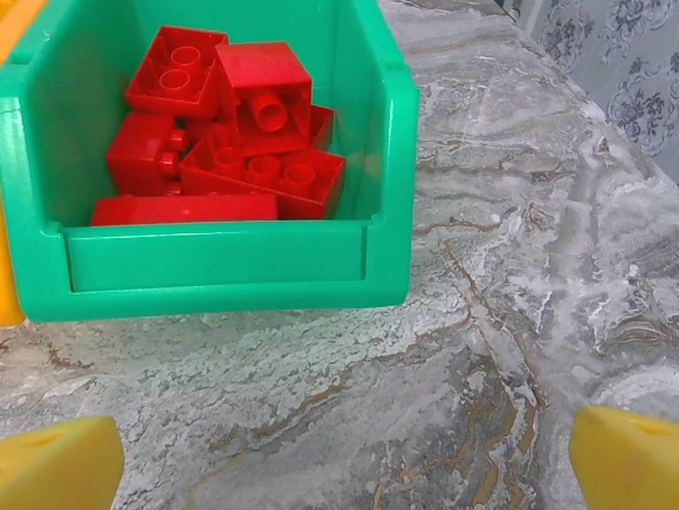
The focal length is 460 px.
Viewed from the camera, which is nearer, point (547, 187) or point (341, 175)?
point (341, 175)

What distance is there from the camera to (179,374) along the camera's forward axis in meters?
0.160

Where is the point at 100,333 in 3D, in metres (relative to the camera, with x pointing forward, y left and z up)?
(0.168, 0.089, -0.029)

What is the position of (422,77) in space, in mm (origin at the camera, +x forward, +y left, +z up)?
(296, -53, 114)

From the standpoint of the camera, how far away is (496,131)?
0.262m

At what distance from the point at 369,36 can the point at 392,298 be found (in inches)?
3.64

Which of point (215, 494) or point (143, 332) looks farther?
point (143, 332)

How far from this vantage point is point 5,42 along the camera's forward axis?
143 millimetres

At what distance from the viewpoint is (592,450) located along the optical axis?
86mm

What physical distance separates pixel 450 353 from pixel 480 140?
138 millimetres

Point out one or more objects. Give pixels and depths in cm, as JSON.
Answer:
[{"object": "green bin", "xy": [217, 262], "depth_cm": 14.2}, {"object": "red legos", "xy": [228, 133], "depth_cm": 19.3}]

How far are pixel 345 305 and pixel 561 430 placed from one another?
3.37 inches

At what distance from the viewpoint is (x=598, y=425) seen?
0.084m

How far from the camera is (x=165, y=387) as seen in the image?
0.157 meters

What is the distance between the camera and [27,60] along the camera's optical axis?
0.135 m

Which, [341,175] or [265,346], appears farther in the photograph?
[341,175]

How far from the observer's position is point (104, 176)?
0.176m
